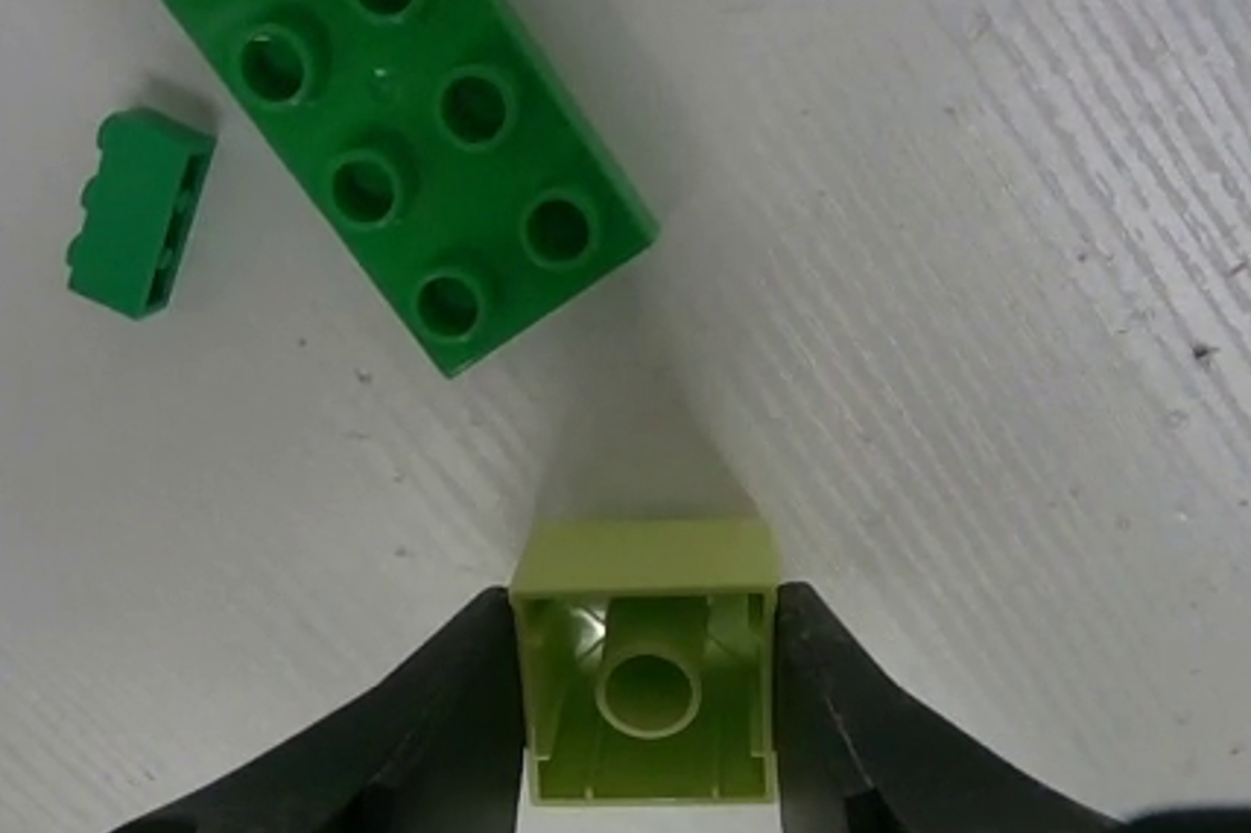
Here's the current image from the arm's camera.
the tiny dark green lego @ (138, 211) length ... 2.5 cm
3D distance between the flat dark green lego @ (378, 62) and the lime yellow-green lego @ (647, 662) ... 7.7 cm
